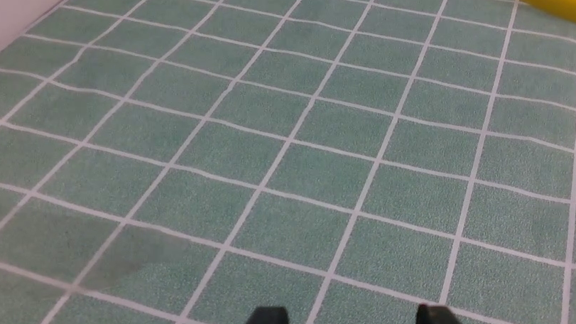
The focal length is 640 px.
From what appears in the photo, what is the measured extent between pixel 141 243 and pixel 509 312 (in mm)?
154

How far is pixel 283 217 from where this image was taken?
0.29 metres

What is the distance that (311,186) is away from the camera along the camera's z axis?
0.30 meters

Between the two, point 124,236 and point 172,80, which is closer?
point 124,236

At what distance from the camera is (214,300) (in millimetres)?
253

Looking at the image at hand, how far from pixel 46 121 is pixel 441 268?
212 millimetres

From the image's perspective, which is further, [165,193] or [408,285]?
[165,193]

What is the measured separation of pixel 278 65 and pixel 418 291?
0.581 feet

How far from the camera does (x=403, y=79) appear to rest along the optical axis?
0.37m

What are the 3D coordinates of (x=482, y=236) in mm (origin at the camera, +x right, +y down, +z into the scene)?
(86, 33, 277)

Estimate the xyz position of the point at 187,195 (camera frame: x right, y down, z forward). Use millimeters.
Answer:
(-46, 15, 298)

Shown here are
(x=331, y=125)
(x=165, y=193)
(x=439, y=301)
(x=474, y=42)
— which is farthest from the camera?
(x=474, y=42)

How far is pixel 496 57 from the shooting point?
1.282ft

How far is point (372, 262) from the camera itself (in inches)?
10.51

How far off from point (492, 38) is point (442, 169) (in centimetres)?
14.1

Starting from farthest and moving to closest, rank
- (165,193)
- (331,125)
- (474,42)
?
(474,42)
(331,125)
(165,193)

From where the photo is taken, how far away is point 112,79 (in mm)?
368

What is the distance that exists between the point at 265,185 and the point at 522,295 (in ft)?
0.41

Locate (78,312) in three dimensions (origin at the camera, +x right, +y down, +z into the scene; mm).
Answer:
(-79, 57, 249)

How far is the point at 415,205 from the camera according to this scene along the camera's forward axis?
0.961ft

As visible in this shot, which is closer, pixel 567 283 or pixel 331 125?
pixel 567 283

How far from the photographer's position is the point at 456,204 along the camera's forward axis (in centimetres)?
29.3

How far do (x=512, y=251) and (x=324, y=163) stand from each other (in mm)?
98
